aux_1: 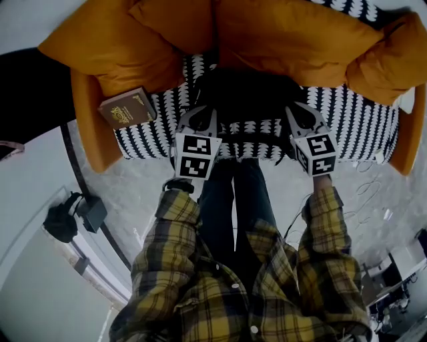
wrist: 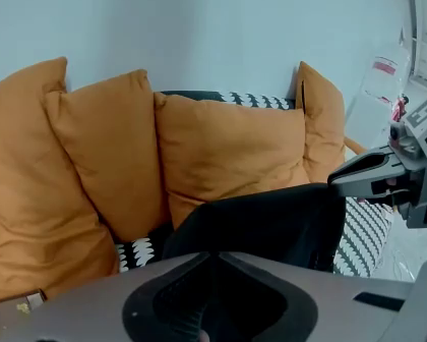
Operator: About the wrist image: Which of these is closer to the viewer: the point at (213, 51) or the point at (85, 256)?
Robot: Between the point at (213, 51) and the point at (85, 256), the one that comes first in depth is the point at (85, 256).
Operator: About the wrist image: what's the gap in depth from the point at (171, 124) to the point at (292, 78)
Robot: The point at (292, 78) sits deeper in the scene than the point at (171, 124), by 231 millimetres.
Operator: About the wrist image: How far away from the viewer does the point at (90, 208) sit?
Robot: In camera coordinates, the point at (90, 208) has a depth of 239 millimetres.
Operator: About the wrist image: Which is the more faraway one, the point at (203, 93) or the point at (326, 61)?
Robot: Between the point at (326, 61) and the point at (203, 93), the one that lies farther from the camera is the point at (326, 61).
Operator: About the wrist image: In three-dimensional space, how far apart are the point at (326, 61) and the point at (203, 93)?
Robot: Taking depth into account, the point at (326, 61) and the point at (203, 93) are 641 millimetres apart.
